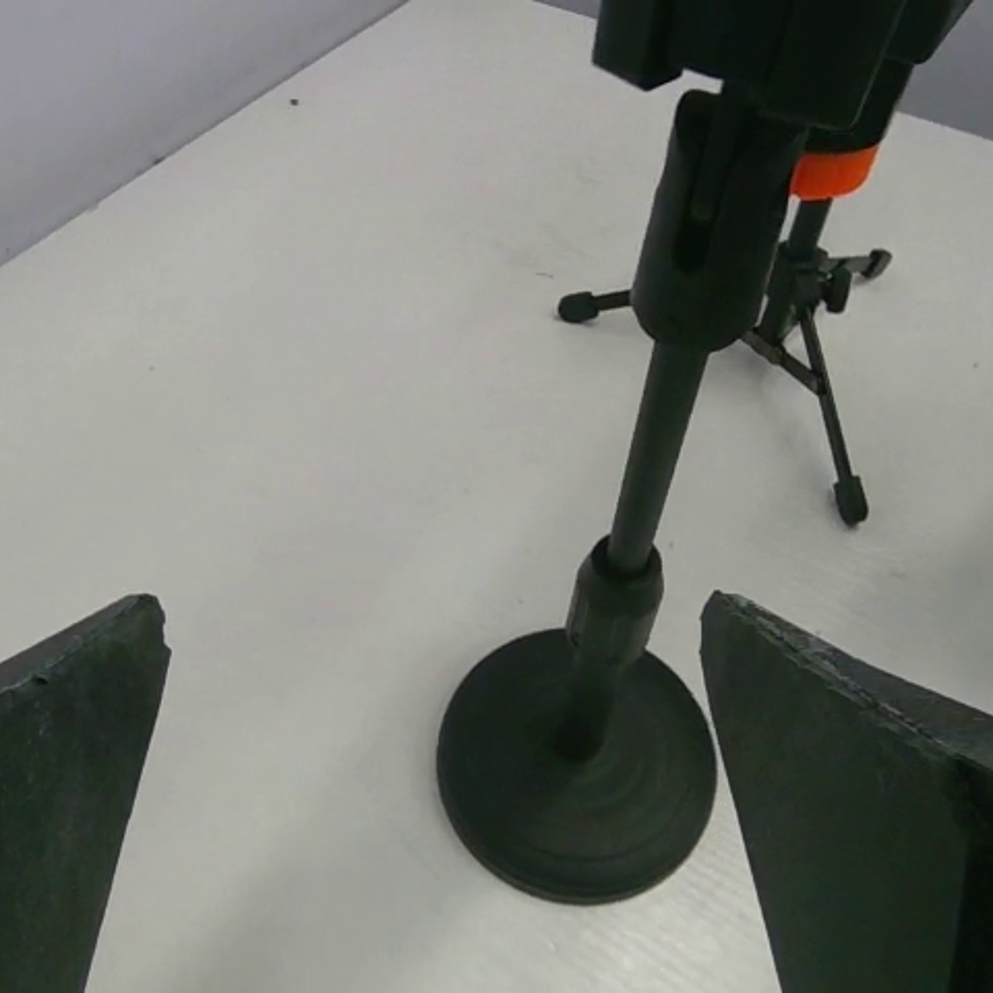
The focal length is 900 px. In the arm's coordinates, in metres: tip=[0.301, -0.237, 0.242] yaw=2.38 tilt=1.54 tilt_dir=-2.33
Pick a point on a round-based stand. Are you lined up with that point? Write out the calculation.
Round-based stand: pixel (580, 828)
Spot straight below the gripper: (463, 932)
Gap right in the picture ≈ 0.044 m
Gap up in the picture ≈ 0.032 m
Picture right, in the arm's axes = (cos(yaw), sin(yaw)) = (cos(2.38), sin(2.38)) = (-0.724, 0.690)
Picture up, in the arm's axes = (-sin(yaw), cos(yaw)) = (-0.690, -0.724)
Move = gap right × picture right + gap up × picture up = 0.044 × (-0.724, 0.690) + 0.032 × (-0.690, -0.724) = (-0.054, 0.007) m
Goal = tip + move = (0.301, -0.237) + (-0.054, 0.007) = (0.247, -0.230) m
Length of the move = √((-0.054)² + 0.007²) = 0.054 m
Lined up (within 0.02 m)? 0.054 ≥ 0.02, so no
